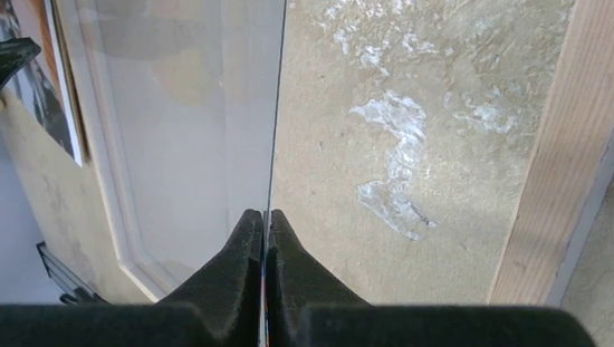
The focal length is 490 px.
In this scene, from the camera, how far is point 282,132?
0.760 feet

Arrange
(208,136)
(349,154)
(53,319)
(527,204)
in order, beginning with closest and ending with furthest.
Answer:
(53,319) → (527,204) → (349,154) → (208,136)

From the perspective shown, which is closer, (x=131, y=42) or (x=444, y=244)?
(x=444, y=244)

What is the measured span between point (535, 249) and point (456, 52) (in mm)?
69

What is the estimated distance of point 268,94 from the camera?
0.228 m

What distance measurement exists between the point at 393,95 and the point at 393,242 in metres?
0.065

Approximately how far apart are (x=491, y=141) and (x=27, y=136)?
62.2 centimetres

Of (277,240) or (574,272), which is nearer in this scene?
(277,240)

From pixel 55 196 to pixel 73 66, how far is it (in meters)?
0.299

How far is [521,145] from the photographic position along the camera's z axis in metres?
0.152

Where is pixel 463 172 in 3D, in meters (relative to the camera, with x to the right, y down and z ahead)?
(0.053, 0.000, 0.170)

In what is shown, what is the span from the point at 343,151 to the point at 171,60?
13.2 centimetres

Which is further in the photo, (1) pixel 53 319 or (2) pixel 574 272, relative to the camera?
(2) pixel 574 272

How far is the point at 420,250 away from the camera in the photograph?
0.199 metres

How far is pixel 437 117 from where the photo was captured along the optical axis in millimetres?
170

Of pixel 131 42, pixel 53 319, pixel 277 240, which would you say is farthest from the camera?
pixel 131 42

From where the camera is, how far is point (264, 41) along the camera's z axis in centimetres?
21.6

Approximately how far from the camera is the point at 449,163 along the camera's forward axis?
6.82 inches

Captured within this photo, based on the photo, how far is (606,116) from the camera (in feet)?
0.437

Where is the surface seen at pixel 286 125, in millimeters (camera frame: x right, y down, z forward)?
(-10, -23, 228)

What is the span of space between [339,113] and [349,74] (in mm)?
18

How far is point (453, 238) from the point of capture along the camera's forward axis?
0.184m

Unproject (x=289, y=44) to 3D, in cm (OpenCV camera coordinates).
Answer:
(-0.8, -5.5, 20.6)
